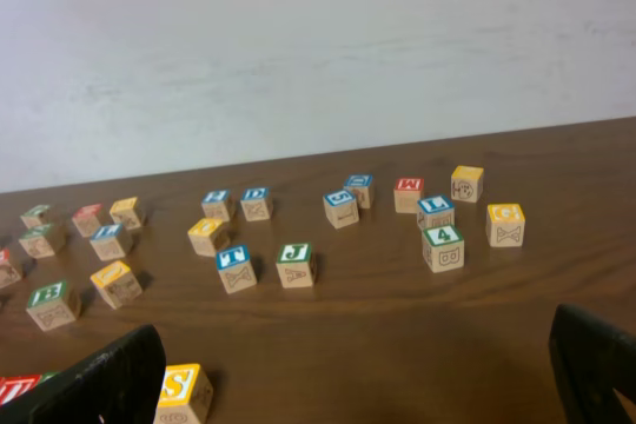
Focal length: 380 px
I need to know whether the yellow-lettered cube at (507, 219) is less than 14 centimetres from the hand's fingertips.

no

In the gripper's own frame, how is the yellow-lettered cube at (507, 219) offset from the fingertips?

right by 15.0 centimetres; down by 8.5 centimetres; forward by 25.0 centimetres

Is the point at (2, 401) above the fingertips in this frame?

no

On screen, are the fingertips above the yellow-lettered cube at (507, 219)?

no

